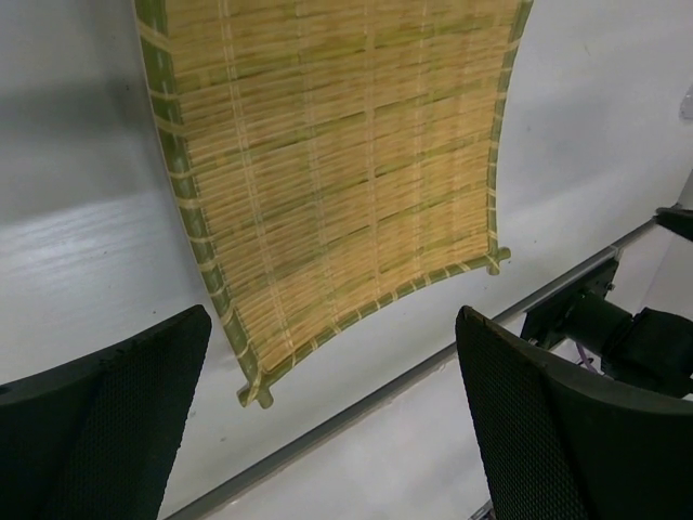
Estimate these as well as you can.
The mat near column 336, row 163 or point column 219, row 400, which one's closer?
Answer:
the mat near column 336, row 163
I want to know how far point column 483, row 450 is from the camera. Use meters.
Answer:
0.116 m
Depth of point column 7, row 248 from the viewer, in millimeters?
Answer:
157 mm
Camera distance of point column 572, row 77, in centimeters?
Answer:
31.9 cm
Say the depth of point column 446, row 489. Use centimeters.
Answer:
58.9 cm
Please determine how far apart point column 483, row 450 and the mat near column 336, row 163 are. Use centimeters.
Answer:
15.6 cm
